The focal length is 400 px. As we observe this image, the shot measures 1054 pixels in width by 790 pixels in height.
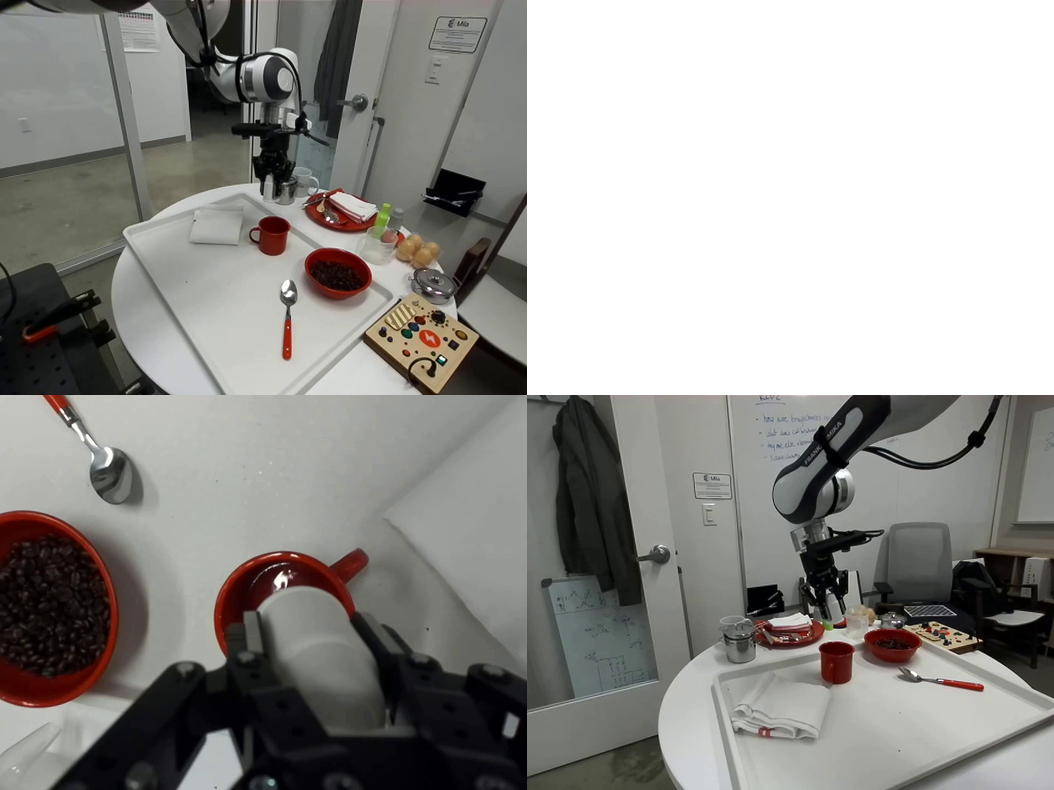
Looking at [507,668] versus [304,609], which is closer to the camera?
[304,609]

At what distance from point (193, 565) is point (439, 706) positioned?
0.880 feet

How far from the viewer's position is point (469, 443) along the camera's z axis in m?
0.295

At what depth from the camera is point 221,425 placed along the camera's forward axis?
0.331 meters

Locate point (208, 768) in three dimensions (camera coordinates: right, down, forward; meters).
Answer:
(-0.049, 0.158, 0.359)

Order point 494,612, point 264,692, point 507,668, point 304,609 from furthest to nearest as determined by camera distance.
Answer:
point 507,668, point 494,612, point 304,609, point 264,692

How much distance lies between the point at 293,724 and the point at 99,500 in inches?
12.60

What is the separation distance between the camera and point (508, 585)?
284mm

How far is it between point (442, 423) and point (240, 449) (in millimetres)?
152

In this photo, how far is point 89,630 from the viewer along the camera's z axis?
34.0cm

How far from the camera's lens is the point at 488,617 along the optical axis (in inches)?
11.22

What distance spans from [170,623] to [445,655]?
0.225 meters

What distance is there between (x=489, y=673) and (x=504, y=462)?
217mm

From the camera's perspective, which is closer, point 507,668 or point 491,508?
point 491,508

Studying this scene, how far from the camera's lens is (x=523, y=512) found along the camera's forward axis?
28.3cm

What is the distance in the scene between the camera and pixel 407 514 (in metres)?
0.297

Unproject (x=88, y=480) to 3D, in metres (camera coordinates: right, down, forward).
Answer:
(-0.156, -0.100, 0.349)

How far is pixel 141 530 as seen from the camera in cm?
34.7

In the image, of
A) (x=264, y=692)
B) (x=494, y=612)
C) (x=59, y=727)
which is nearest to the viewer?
(x=264, y=692)

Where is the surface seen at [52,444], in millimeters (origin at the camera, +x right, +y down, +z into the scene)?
(-190, -134, 351)

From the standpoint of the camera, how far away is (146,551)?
0.349m

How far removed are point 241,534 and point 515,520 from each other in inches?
7.64
